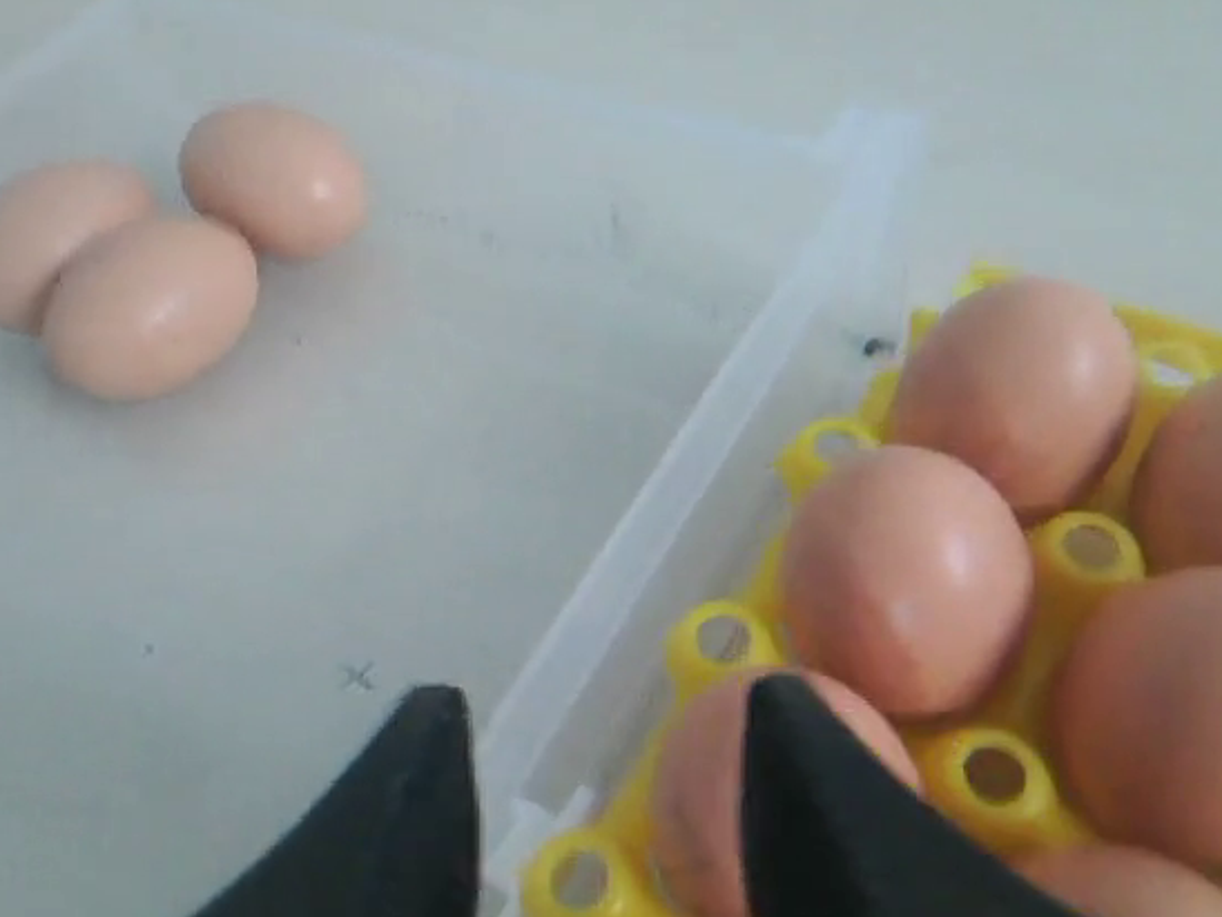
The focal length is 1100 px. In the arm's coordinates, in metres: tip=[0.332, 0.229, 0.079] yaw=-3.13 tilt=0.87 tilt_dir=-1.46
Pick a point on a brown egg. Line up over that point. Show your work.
Brown egg: at (904, 552)
Where the gripper would land: (633, 850)
Gap right in the picture ≈ 0.044 m
Gap up in the picture ≈ 0.043 m
Picture right, in the arm's axes = (cos(yaw), sin(yaw)) = (cos(-3.13), sin(-3.13)) = (-1.000, -0.012)
Picture up, in the arm's axes = (-sin(yaw), cos(yaw)) = (0.012, -1.000)
Move = gap right · picture right + gap up · picture up = 0.044 · (-1.000, -0.012) + 0.043 · (0.012, -1.000) = (-0.043, -0.044) m
Target = tip + move = (0.332, 0.229) + (-0.043, -0.044) = (0.289, 0.185) m
Length of the move = √((-0.043)² + (-0.044)²) = 0.062 m
Lined up before the move (within 0.02 m)? 0.062 ≥ 0.02, so no
